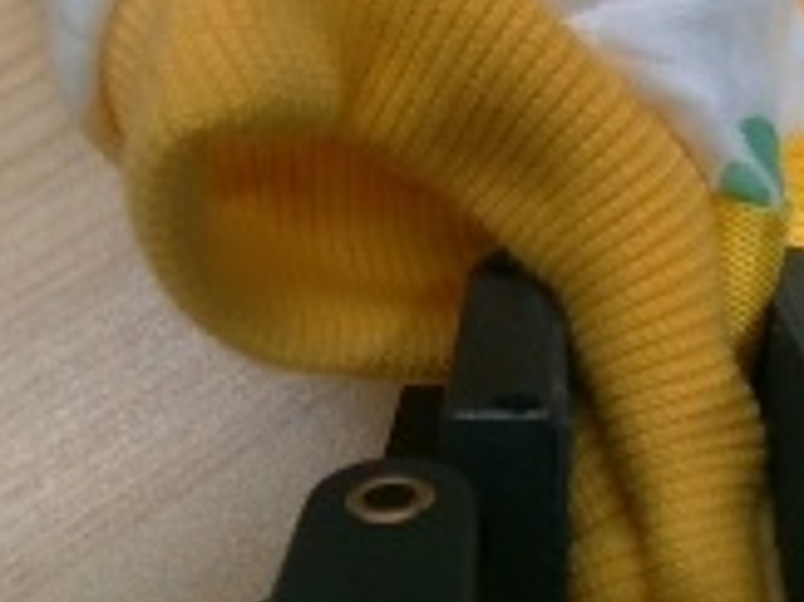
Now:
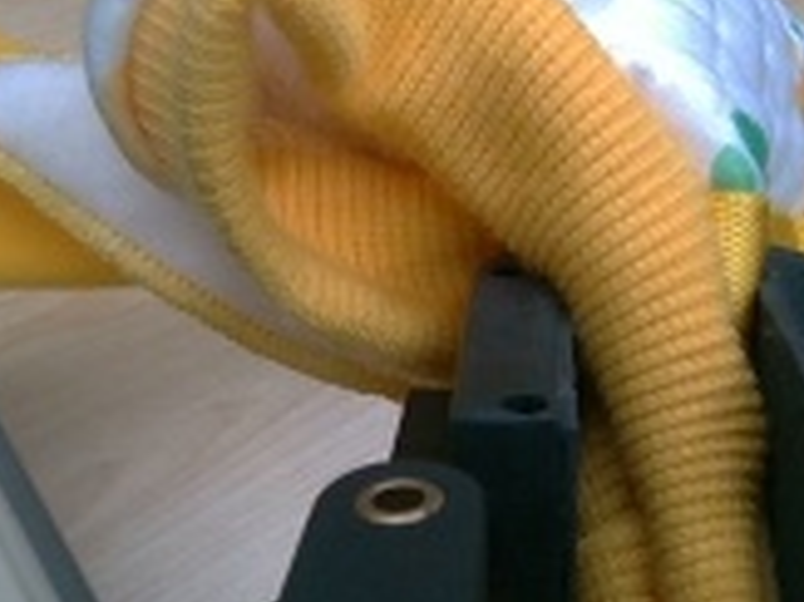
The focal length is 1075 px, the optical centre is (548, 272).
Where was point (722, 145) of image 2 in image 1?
moved
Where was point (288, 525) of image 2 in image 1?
out of view
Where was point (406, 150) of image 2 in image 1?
moved
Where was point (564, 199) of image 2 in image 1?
moved
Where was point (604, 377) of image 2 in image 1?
moved
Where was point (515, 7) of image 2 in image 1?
moved
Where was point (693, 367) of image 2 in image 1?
moved
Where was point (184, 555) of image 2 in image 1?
out of view
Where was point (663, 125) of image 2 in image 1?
moved
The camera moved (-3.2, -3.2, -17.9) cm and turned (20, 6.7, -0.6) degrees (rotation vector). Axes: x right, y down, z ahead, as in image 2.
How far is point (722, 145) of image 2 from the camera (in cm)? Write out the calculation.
Match in image 1: it moved, so can't triangulate
Depth ≈ 10.1 cm
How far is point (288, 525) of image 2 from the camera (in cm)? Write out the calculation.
Match in image 1: out of view, so can't triangulate
Depth ≈ 28.5 cm
